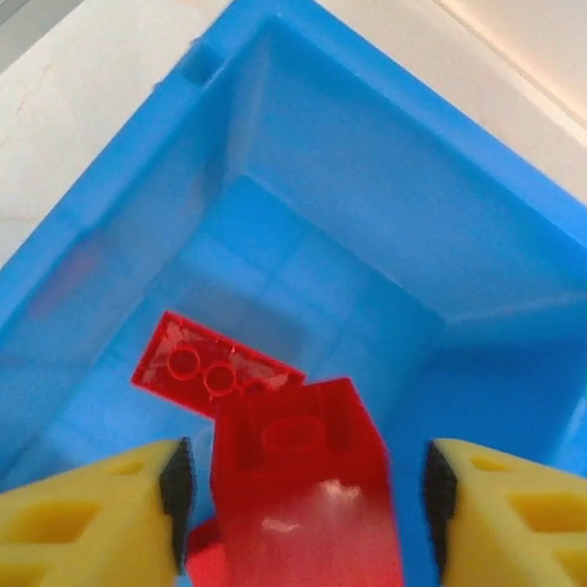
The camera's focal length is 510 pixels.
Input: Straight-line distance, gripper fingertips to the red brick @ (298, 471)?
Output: 0.003 m
